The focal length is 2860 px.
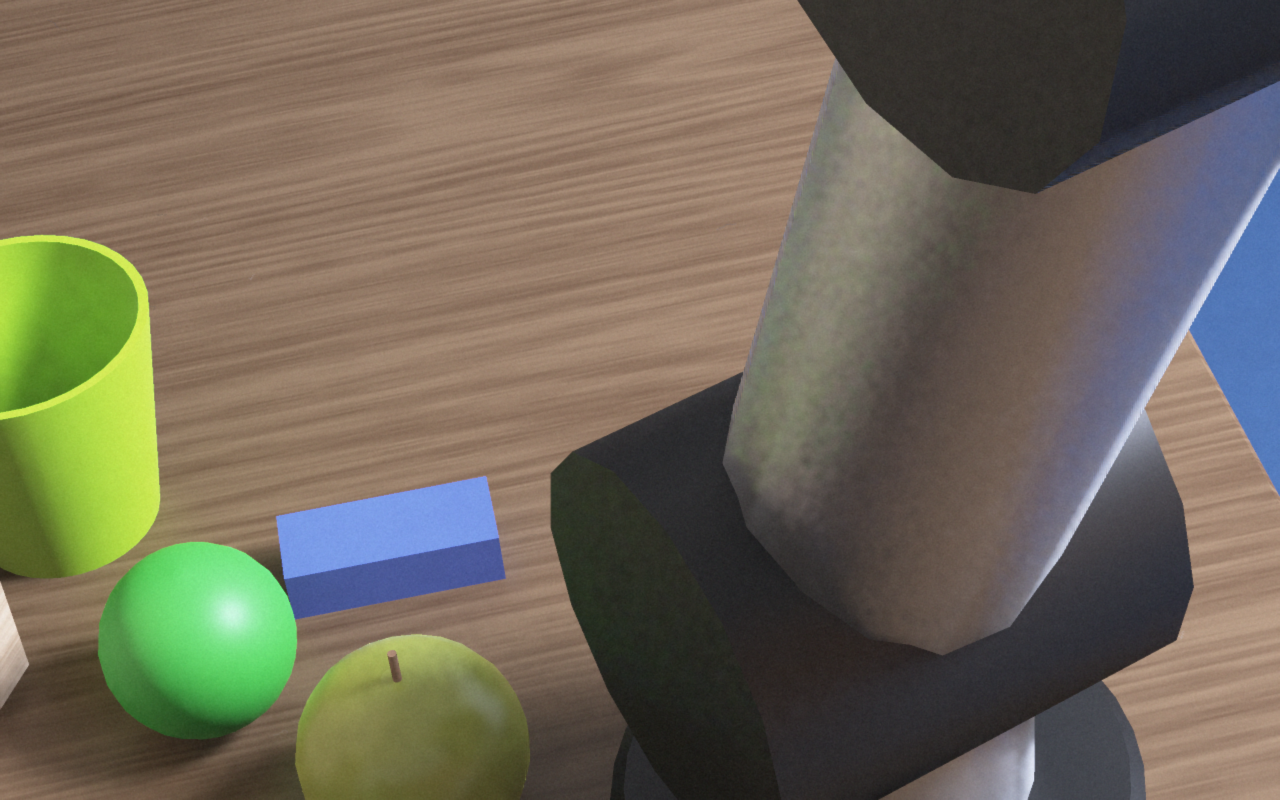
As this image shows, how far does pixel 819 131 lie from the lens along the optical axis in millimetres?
541

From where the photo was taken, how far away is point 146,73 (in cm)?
108.4

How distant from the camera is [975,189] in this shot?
0.490 m

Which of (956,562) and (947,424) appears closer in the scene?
(947,424)

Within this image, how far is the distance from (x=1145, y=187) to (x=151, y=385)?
1.511 ft

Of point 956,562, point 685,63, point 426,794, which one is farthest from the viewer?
point 685,63

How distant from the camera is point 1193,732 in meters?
0.805

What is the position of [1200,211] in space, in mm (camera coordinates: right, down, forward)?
(97, -32, 493)

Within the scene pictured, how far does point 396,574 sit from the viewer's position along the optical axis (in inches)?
33.97

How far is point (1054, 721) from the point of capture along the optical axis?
0.767 m

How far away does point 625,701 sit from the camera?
0.726m

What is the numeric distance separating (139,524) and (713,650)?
302 mm

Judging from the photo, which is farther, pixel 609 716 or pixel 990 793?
pixel 609 716

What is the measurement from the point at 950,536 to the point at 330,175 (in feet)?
1.564

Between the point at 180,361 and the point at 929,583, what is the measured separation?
40.7 cm

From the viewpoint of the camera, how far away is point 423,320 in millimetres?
965

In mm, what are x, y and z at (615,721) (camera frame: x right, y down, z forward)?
(-7, 93, 827)
